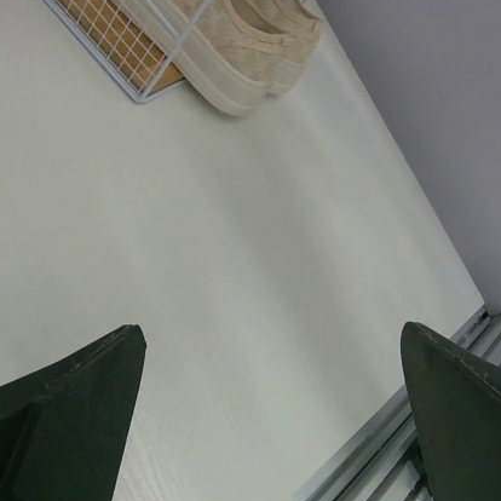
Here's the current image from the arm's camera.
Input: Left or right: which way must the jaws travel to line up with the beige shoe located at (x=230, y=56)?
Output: Left.
